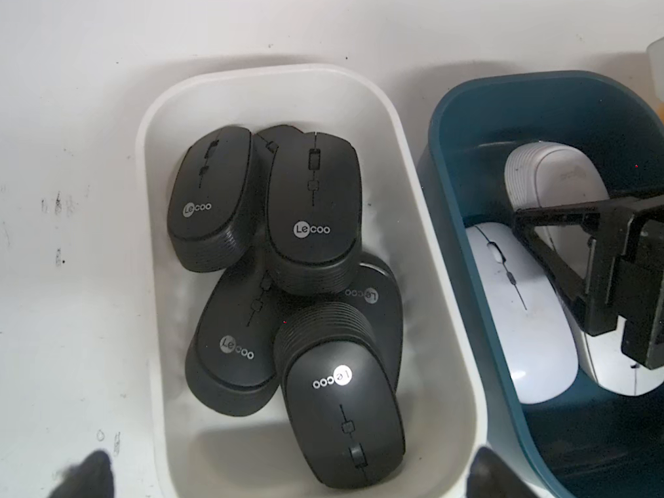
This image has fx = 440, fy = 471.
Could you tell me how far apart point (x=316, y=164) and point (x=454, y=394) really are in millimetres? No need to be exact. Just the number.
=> 143
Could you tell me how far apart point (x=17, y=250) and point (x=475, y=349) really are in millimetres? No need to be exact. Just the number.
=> 294
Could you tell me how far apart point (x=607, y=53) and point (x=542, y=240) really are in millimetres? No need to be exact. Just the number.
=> 240
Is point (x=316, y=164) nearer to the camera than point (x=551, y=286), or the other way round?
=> point (x=316, y=164)
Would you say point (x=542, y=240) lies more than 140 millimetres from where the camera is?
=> Yes
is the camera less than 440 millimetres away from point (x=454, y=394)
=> Yes
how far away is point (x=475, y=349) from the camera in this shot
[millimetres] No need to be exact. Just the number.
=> 259
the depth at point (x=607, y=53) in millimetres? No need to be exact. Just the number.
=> 424
